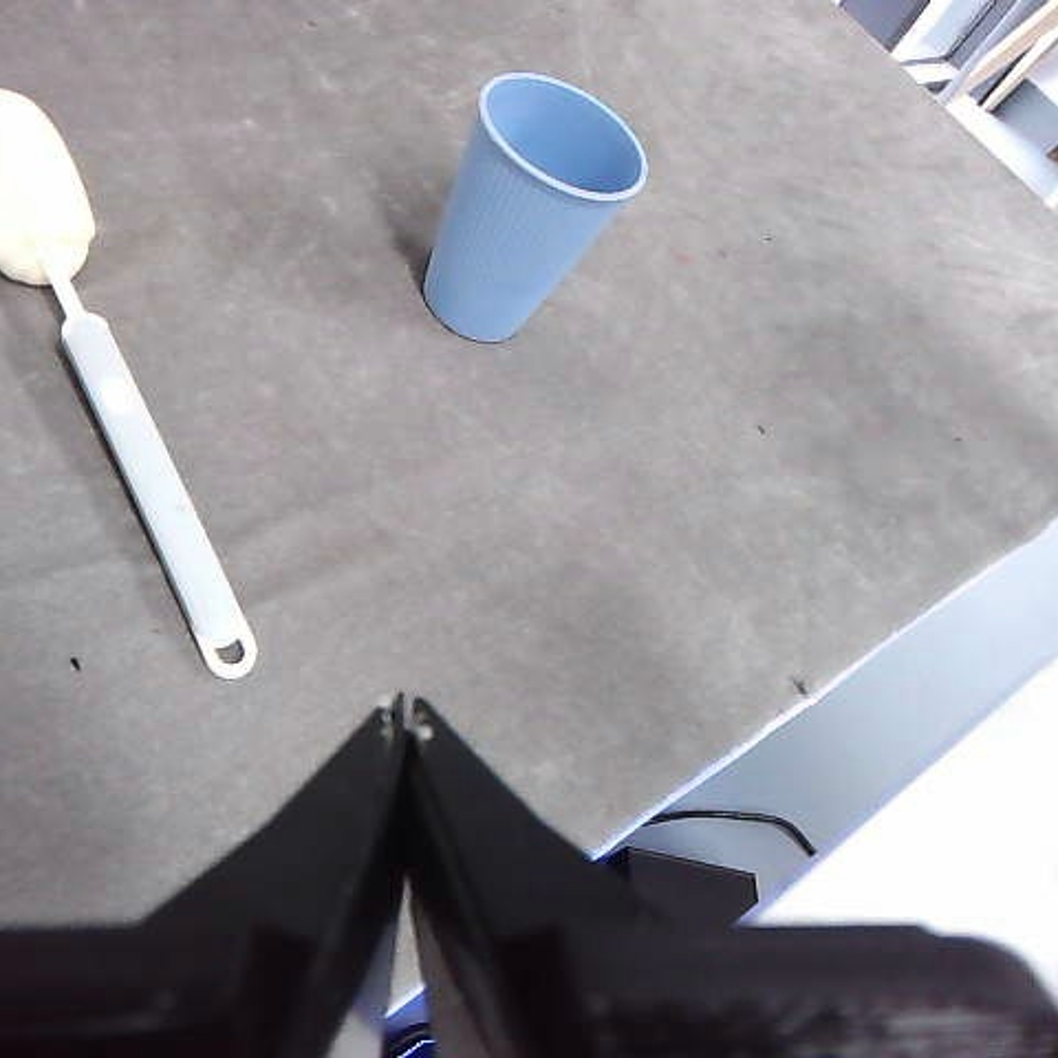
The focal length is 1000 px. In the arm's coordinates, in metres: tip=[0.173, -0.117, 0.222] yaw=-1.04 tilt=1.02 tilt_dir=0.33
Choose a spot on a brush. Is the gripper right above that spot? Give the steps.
Brush: pixel (126, 419)
Where the gripper would land: (178, 1036)
Gap right in the image ≈ -0.051 m
Gap up in the image ≈ 0.213 m
Image right, in the arm's axes = (cos(yaw), sin(yaw)) = (cos(-1.04), sin(-1.04)) = (0.506, -0.862)
Image up, in the arm's axes = (-sin(yaw), cos(yaw)) = (0.862, 0.506)
Move = gap right × image right + gap up × image up = -0.051 × (0.506, -0.862) + 0.213 × (0.862, 0.506) = (0.158, 0.152) m
Target = tip + move = (0.173, -0.117) + (0.158, 0.152) = (0.331, 0.035) m
Distance to move = √(0.158² + 0.152²) = 0.219 m
Lined up (within 0.02 m)? 0.219 ≥ 0.02, so no
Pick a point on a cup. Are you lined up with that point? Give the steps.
Cup: pixel (530, 206)
Where the gripper would land: (178, 1036)
Gap right in the image ≈ 0.100 m
Gap up in the image ≈ 0.318 m
Image right, in the arm's axes = (cos(yaw), sin(yaw)) = (cos(-1.04), sin(-1.04)) = (0.506, -0.862)
Image up, in the arm's axes = (-sin(yaw), cos(yaw)) = (0.862, 0.506)
Move = gap right × image right + gap up × image up = 0.100 × (0.506, -0.862) + 0.318 × (0.862, 0.506) = (0.325, 0.075) m
Target = tip + move = (0.173, -0.117) + (0.325, 0.075) = (0.498, -0.042) m
Distance to move = √(0.325² + 0.075²) = 0.334 m
Lined up (within 0.02 m)? 0.334 ≥ 0.02, so no
